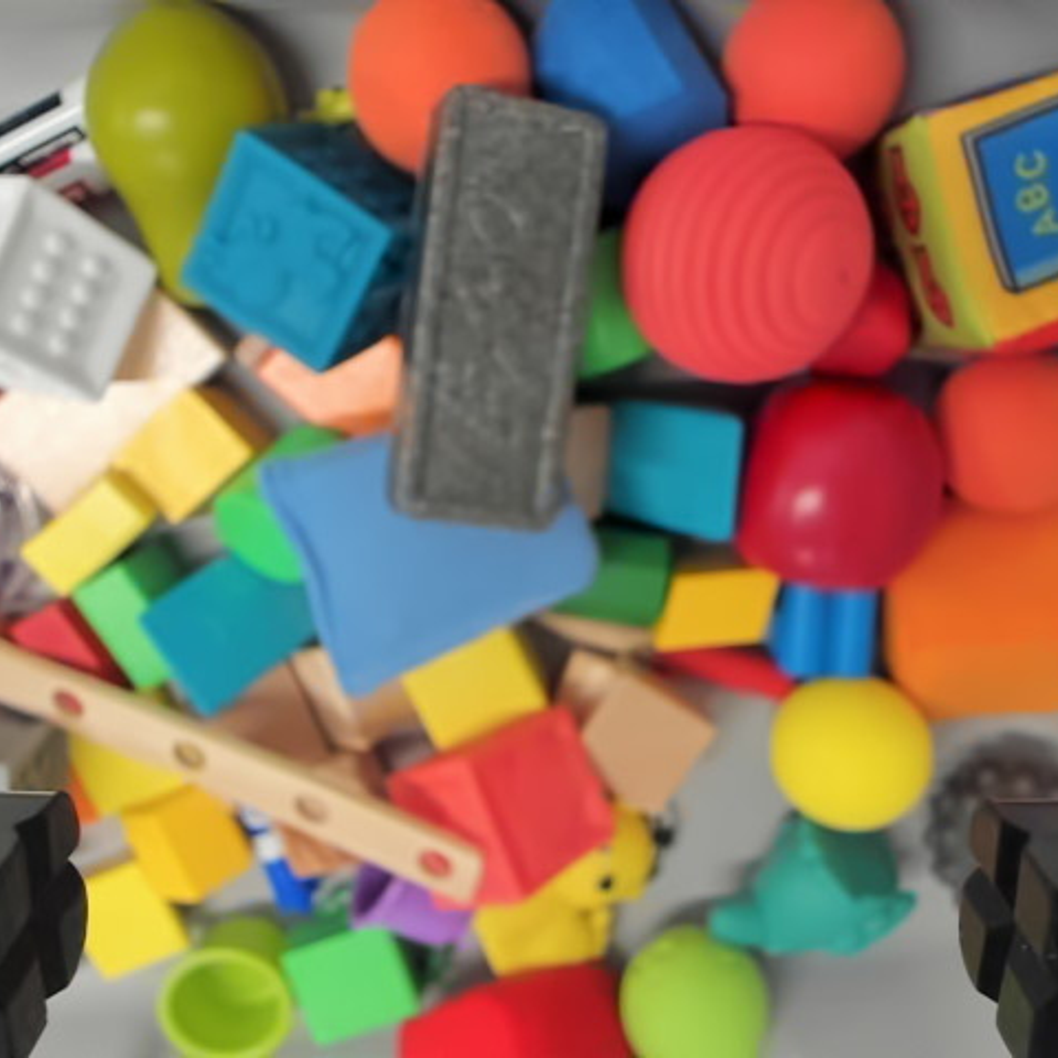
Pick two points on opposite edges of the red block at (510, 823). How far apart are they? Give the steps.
Actual size ≈ 5.7 cm
Endpoints: (474, 741), (539, 886)
Size in the image = √((539 − 474)² + (886 − 741)²) = 159 px
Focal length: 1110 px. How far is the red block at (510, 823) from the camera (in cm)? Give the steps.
Depth = focal length × actual size / size in the image = 1110 × 5.7 / 159 = 39.8 cm
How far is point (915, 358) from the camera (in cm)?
44.2
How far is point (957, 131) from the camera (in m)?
0.35
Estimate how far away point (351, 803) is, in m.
0.40
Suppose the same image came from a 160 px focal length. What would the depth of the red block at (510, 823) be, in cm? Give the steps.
Depth = focal length × actual size / size in the image = 160 × 5.7 / 159 = 5.7 cm
